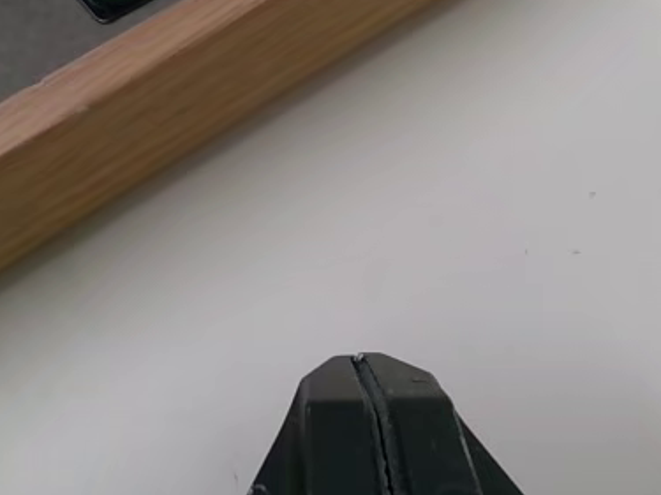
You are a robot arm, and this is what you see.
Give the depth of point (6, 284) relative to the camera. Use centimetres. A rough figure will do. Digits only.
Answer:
12
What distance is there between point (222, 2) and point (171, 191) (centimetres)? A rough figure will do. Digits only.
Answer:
3
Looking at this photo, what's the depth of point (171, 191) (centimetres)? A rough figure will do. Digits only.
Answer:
13
